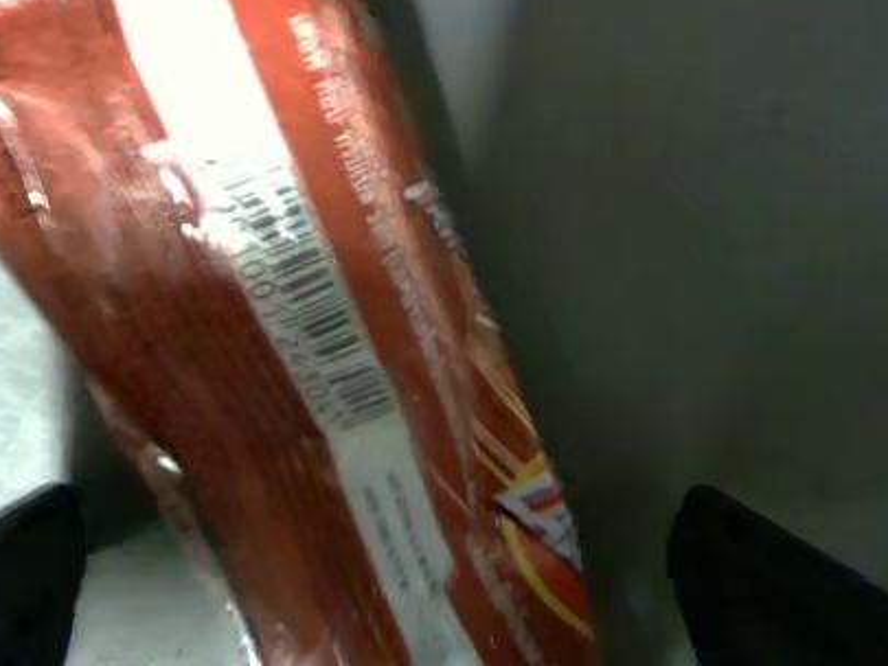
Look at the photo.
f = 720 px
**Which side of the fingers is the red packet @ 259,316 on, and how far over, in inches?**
Roughly 0.5 in to the left for the red packet @ 259,316.

